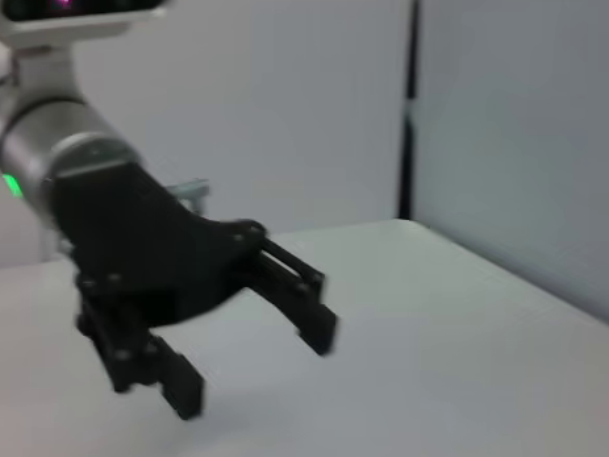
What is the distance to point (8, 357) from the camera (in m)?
0.63

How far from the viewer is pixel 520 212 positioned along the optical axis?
791 millimetres

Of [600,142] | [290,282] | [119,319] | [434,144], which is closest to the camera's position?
[119,319]

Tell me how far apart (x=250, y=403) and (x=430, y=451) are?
13.1cm

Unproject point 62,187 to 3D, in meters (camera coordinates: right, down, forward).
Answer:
(-0.108, -0.018, 0.365)

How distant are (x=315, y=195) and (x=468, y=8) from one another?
0.27 m

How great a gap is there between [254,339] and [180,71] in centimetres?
30.5

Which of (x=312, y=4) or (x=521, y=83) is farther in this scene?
(x=312, y=4)

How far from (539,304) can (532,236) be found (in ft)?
0.27

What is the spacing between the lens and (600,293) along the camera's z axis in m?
0.70

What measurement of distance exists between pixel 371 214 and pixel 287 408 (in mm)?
449

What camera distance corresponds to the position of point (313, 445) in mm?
508

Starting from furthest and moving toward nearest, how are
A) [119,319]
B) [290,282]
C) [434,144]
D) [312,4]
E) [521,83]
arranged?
[434,144]
[312,4]
[521,83]
[290,282]
[119,319]

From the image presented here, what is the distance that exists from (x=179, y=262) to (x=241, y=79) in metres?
0.49

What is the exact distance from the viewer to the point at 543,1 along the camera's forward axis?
2.360 feet

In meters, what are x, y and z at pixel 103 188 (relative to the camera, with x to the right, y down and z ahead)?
(-0.091, -0.018, 0.371)

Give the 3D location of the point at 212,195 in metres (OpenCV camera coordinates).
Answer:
(-0.100, -0.036, 0.876)

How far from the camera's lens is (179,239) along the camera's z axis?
38.6 cm

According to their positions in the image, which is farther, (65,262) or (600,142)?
(65,262)

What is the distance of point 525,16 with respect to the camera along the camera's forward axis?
74.6cm

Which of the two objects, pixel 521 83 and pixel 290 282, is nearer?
pixel 290 282

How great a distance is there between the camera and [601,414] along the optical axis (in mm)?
544

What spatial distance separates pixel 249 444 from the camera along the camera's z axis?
0.51 m
